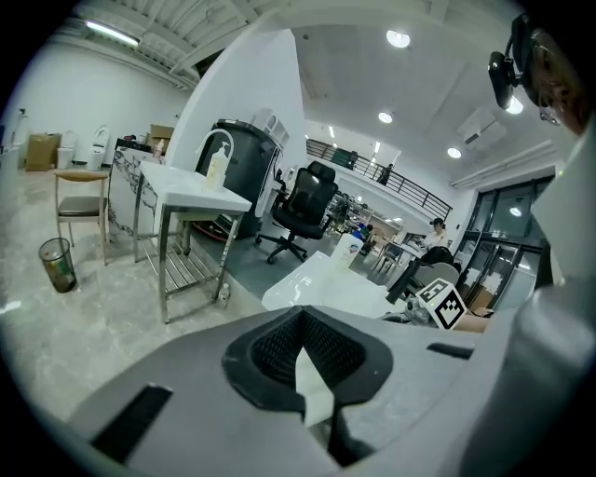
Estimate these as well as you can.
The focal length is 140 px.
Operator: So how far is pixel [307, 187] from pixel [370, 196] (m)? Round it.
Robot: 5.2 m
Operator: So how far is pixel [353, 193] from pixel [359, 197] (m)? Round it.
Robot: 0.4 m
Operator: So how far is pixel [424, 209] from pixel [331, 197] (m)? Round it.
Robot: 5.8 m
Operator: What is the depth value of pixel [370, 196] (m)? Round it.
Robot: 5.7 m
Operator: Which is at less depth: pixel [353, 193] or pixel [307, 187]?
Robot: pixel [307, 187]
Operator: What's the distance to pixel [331, 197] from the camera position (m)? Round it.
Robot: 1.6 m
